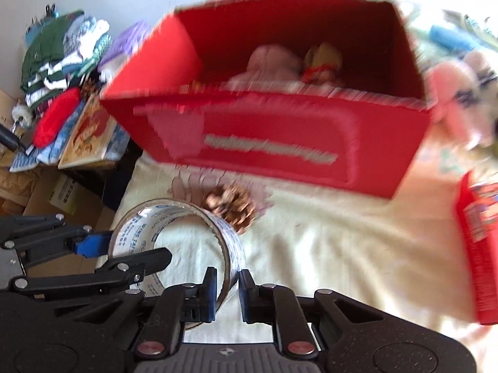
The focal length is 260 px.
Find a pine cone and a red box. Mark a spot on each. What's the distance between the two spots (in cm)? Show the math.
Pine cone: at (231, 202), depth ≈ 23.8 cm
Red box: at (357, 140), depth ≈ 16.6 cm
Difference in the image plane ≈ 10.1 cm
Depth difference = 23.8 - 16.6 = 7.2 cm
Total distance = √(difference in the image plane² + depth difference²) = √(10.1² + 7.2²) = 12.4 cm
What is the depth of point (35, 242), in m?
0.13
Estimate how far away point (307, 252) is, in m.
0.23
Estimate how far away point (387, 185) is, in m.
0.20
